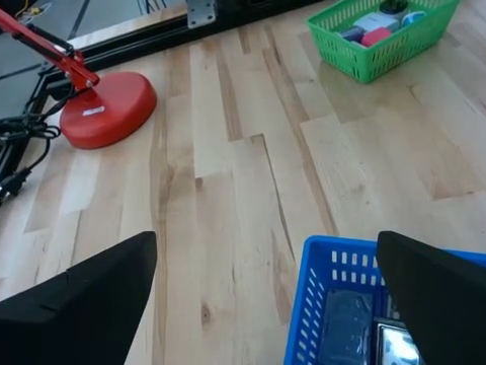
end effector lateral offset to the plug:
Left: 0.310 m.
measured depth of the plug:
0.427 m.
